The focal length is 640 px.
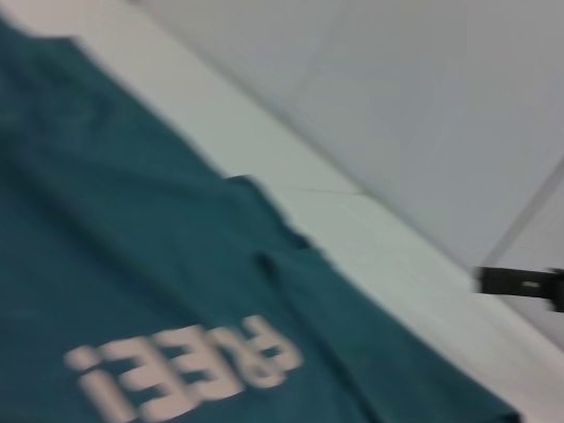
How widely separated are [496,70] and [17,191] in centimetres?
63.8

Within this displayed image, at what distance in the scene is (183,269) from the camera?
0.442m

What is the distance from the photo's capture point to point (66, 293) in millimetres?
349

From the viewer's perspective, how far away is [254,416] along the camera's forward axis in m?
0.350

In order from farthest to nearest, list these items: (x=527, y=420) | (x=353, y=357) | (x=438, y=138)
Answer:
1. (x=438, y=138)
2. (x=527, y=420)
3. (x=353, y=357)

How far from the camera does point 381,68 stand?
923mm

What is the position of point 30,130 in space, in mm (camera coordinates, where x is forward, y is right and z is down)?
(486, -191, -62)

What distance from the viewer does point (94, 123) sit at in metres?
0.568

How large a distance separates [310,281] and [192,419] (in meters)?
0.225

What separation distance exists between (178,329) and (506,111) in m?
0.600

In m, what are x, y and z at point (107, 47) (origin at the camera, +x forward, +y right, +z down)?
(0.818, -0.222, -0.208)

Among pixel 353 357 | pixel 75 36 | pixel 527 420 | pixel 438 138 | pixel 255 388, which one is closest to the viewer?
pixel 255 388

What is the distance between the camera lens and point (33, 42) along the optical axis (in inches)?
24.44

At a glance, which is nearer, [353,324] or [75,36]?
[353,324]

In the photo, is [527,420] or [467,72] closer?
[527,420]

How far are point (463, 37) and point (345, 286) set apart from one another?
45.0cm

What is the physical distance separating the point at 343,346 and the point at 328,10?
631 mm

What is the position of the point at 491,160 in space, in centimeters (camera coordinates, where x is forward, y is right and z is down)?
(84.2, 26.8, -6.5)

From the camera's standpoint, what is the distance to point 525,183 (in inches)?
32.29

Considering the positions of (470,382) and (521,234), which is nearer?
(470,382)

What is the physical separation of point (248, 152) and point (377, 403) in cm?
41.3

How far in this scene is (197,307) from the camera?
40.3 cm

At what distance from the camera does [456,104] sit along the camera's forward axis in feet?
2.836
